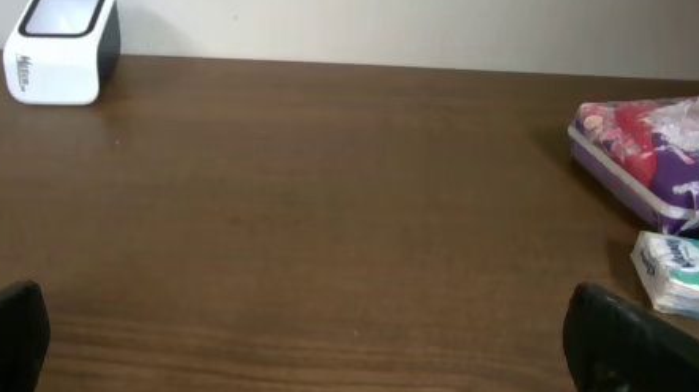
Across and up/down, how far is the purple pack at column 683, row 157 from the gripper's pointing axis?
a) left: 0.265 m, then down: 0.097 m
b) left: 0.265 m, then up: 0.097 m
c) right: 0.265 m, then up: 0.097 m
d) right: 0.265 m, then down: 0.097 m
d) right: 0.265 m, then down: 0.097 m
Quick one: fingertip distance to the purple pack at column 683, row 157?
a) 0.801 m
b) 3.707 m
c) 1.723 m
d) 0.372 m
d) 0.372 m
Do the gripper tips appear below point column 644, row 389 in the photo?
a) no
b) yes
a) no
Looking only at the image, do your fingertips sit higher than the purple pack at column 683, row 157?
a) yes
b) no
b) no
